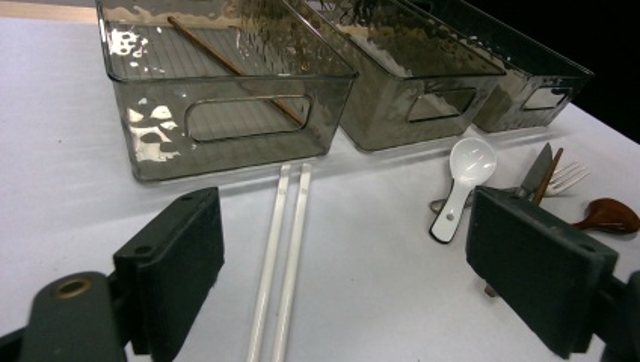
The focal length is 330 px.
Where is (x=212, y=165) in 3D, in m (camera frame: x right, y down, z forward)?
(-0.075, -0.011, 0.228)

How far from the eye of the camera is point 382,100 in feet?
0.858

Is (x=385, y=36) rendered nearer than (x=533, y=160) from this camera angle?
No

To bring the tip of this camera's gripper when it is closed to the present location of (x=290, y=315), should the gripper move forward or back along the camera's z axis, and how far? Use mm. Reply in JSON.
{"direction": "forward", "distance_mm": 64}

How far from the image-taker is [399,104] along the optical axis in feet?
0.885

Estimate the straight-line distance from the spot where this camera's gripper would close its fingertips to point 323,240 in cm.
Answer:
11.0

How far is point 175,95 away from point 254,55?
0.721 feet

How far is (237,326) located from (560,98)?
45.0cm

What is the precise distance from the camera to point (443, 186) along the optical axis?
0.962ft

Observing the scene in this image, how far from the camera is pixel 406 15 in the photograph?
42.2cm

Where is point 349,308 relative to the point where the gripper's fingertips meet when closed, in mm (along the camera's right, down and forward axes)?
(7, 66, 75)

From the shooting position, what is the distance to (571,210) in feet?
1.038

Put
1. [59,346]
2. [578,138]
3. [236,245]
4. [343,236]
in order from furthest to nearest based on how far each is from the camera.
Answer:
[578,138], [343,236], [236,245], [59,346]

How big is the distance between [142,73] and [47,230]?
0.584 feet

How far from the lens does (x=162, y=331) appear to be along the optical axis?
64mm

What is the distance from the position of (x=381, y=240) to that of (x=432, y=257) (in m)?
0.039

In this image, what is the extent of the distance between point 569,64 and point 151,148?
1.592 feet

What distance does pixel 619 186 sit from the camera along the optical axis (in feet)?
1.234

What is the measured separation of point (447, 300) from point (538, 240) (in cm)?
15.2

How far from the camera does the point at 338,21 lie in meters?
0.488

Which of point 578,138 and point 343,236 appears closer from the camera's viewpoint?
point 343,236

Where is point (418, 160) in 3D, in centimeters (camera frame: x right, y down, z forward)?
(9.5, -2.0, 31.3)

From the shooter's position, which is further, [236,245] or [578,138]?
[578,138]

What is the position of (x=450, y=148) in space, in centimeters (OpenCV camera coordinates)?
(13.7, -3.5, 34.2)

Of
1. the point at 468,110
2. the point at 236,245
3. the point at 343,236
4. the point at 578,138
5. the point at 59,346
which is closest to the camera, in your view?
the point at 59,346

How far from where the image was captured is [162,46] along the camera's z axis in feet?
1.135

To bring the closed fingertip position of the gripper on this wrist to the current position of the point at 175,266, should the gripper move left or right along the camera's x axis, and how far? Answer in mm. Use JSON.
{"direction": "left", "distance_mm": 40}
